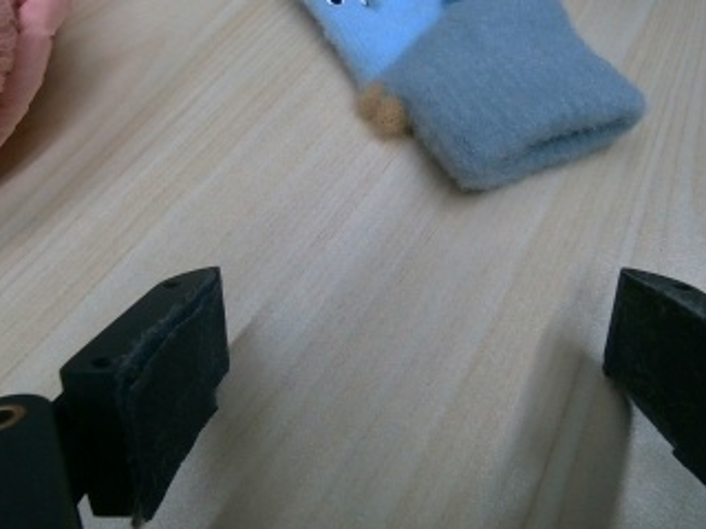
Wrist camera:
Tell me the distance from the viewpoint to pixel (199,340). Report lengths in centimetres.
7.7 cm

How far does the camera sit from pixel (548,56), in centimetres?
12.4 cm

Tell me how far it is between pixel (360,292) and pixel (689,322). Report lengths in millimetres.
65 mm

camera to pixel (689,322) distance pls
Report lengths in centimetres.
6.9 cm

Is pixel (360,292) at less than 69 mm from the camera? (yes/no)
no

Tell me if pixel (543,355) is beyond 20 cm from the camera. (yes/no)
no

